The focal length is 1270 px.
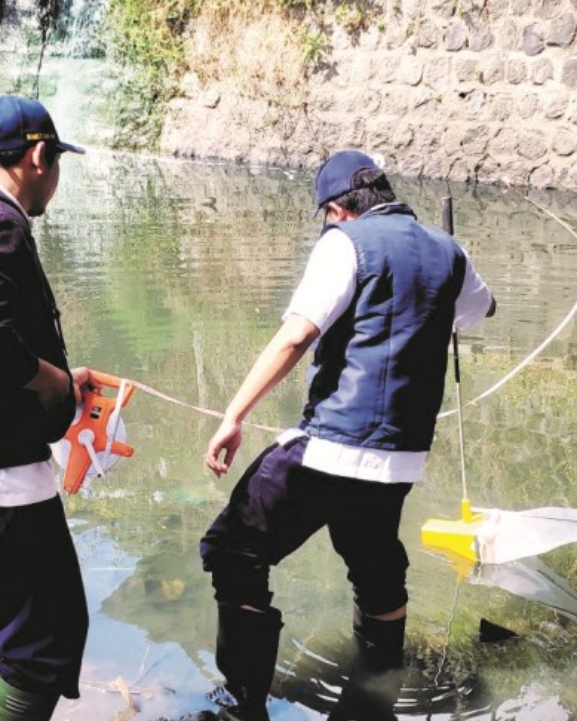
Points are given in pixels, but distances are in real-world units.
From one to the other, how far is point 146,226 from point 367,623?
265 inches

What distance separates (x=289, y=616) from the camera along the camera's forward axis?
459cm

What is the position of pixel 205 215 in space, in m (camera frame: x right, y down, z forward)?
(-0.70, -1.22, 10.70)

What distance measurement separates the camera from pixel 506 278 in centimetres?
890

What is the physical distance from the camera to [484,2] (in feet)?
38.3

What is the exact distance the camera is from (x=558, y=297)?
8489 mm

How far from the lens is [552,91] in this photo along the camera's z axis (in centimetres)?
1156

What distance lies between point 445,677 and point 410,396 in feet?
3.67

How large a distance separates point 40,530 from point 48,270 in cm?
592

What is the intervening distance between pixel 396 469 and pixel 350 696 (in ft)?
2.86

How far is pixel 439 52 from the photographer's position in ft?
39.3

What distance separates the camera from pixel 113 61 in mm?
13681

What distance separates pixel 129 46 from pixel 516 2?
4.29 m

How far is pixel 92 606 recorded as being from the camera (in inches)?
181

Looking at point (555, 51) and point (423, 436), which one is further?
point (555, 51)

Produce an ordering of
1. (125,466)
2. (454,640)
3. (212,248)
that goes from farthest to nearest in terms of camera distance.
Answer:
(212,248), (125,466), (454,640)

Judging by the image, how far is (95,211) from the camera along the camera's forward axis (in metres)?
10.9

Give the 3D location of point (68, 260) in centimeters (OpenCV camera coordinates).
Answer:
(-160, -73, 923)

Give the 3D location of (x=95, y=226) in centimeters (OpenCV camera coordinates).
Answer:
(-158, -110, 1037)

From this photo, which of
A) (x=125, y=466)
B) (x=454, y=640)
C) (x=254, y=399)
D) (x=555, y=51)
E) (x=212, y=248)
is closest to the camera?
(x=254, y=399)

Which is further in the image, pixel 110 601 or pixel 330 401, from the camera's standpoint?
pixel 110 601

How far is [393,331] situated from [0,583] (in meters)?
1.25

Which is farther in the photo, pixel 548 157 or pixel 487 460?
pixel 548 157
